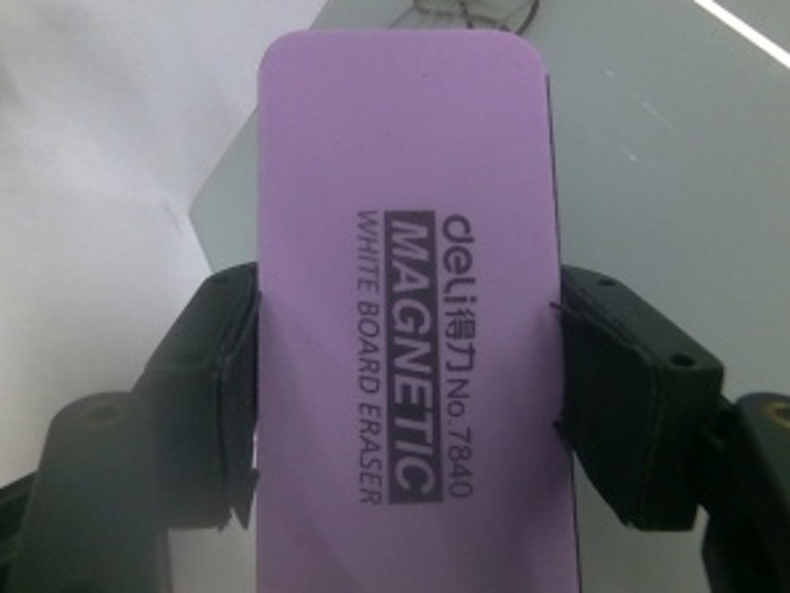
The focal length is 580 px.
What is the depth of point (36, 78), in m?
0.297
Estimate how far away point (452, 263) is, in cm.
8.3
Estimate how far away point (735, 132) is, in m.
0.133
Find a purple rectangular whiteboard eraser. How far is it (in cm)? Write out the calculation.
Location: (415, 460)
Opposite edges: (262, 312), (553, 312)
Apparent size = 553 − 262 = 291 px
Real size ≈ 4.2 cm
Depth = focal length × real size ÷ apparent size = 580 × 4.2 ÷ 291 = 8.4 cm
